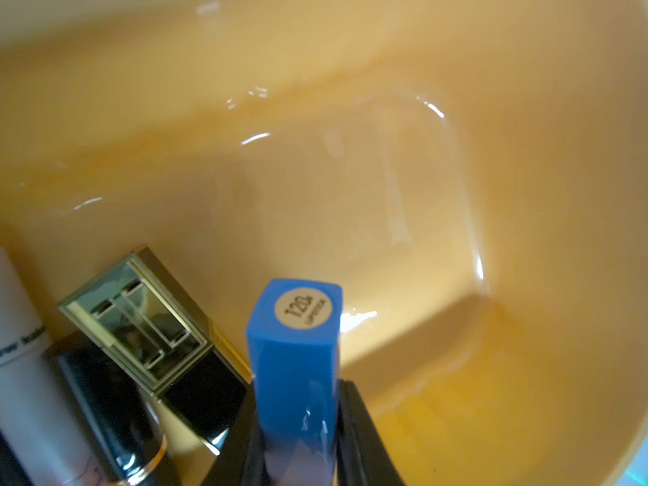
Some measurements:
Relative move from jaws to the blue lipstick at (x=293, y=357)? Left: 5 mm, up: 42 mm, back: 22 mm.
